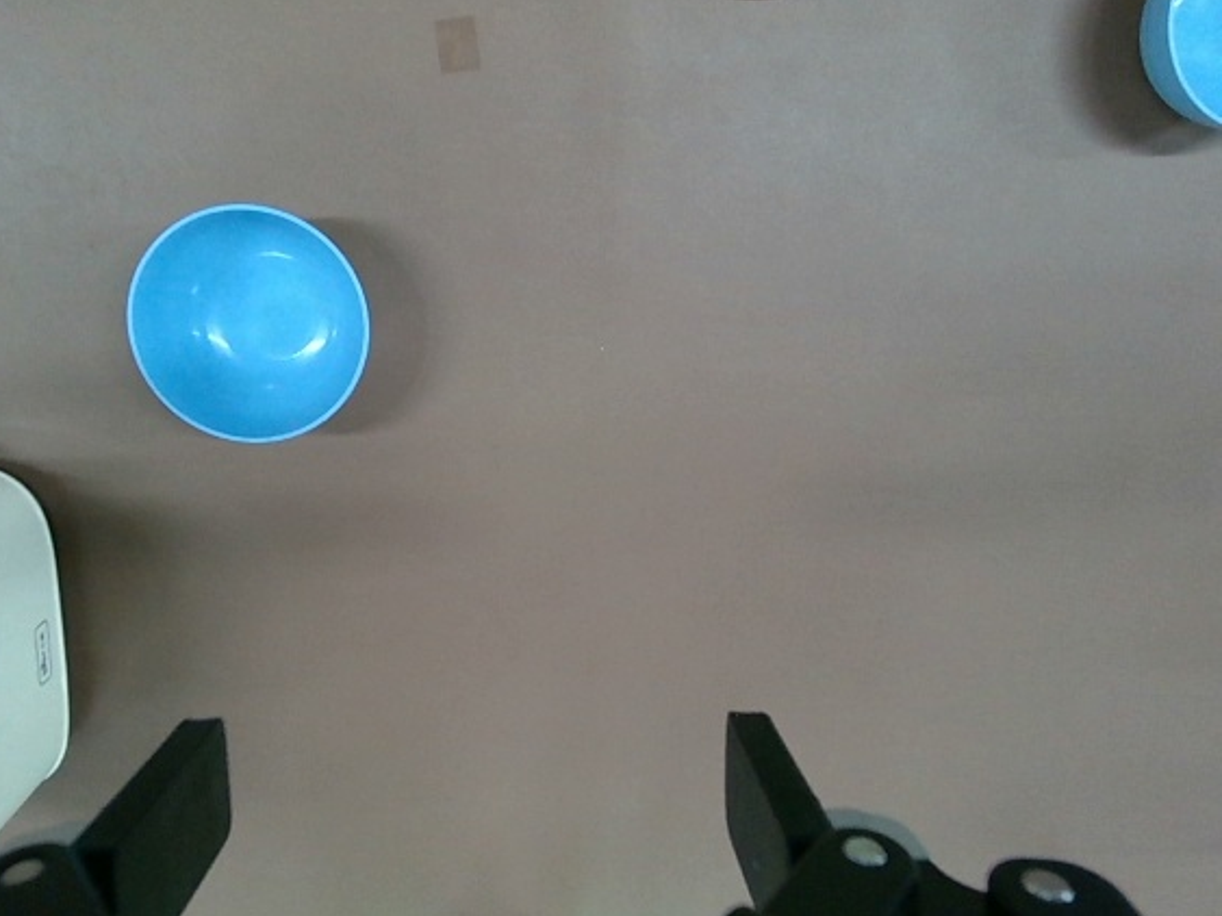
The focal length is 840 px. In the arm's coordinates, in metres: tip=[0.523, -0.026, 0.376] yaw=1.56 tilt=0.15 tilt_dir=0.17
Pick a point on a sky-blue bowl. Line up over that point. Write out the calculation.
Sky-blue bowl: pixel (246, 300)
Where the gripper would land: (500, 369)
Offset right in the picture: about -0.154 m
Offset up in the picture: about 0.049 m
Picture right, in the arm's axes = (cos(yaw), sin(yaw)) = (cos(1.56), sin(1.56)) = (0.011, 1.000)
Picture up, in the arm's axes = (-sin(yaw), cos(yaw)) = (-1.000, 0.011)
Move = offset right * picture right + offset up * picture up = -0.154 * (0.011, 1.000) + 0.049 * (-1.000, 0.011) = (-0.051, -0.153) m
New position = tip + move = (0.523, -0.026) + (-0.051, -0.153) = (0.472, -0.179) m
Distance to move = sqrt((-0.051)^2 + (-0.153)^2) = 0.161 m
Already lined up (within 0.02 m)? 0.161 >= 0.02, so no
